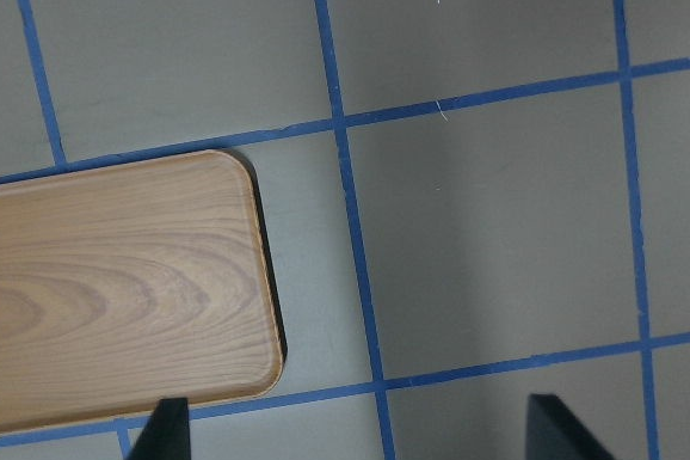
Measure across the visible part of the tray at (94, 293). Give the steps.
True size ≈ 22.2 cm
Edge pixels: (78, 173), (117, 414)
Apparent size = sqrt((117 - 78)^2 + (414 - 173)^2) = 244 px
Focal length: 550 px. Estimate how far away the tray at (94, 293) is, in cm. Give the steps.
Distance from the camera = focal length * true size / apparent size = 550 * 22.2 / 244 = 50.0 cm
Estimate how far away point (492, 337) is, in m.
0.494
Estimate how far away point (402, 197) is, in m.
0.477
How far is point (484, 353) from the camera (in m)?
0.496
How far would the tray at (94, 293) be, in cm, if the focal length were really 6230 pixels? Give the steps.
Distance from the camera = focal length * true size / apparent size = 6230 * 22.2 / 244 = 566.8 cm
